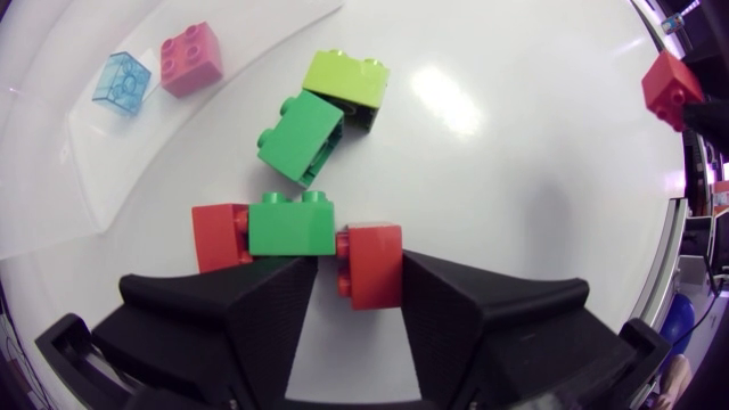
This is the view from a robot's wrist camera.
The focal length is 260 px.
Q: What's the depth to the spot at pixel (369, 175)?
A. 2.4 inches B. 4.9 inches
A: B
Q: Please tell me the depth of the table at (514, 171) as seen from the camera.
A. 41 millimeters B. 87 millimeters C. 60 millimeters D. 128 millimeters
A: D
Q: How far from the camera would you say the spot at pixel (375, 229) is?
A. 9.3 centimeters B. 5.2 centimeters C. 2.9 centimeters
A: A
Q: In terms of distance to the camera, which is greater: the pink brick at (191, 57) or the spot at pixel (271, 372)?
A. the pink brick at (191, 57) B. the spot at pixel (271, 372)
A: A
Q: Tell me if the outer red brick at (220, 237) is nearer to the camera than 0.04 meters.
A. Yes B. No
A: B
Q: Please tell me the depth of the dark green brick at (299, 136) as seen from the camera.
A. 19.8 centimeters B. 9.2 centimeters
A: B
